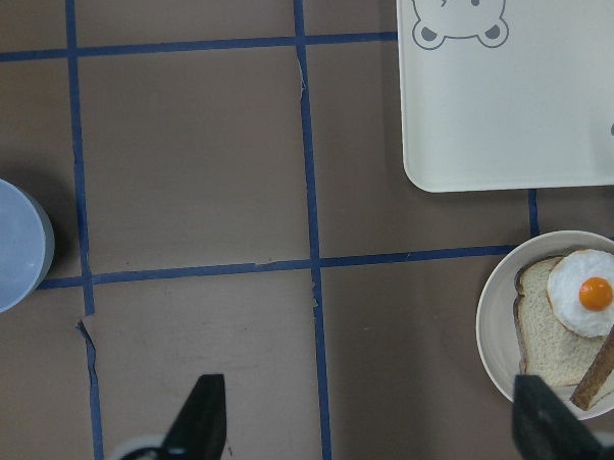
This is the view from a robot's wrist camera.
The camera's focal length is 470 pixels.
[request] Relative to the bread at (556, 355), is steering to the left a move away from or toward it?
[reply] Away from
[request] If the camera had to dodge the plate at (497, 342), which way should it dodge, right or left?
[reply] Left
[request] Of the left or right border of the picture, which does the plate at (497, 342) sit nearer to?
[reply] Right
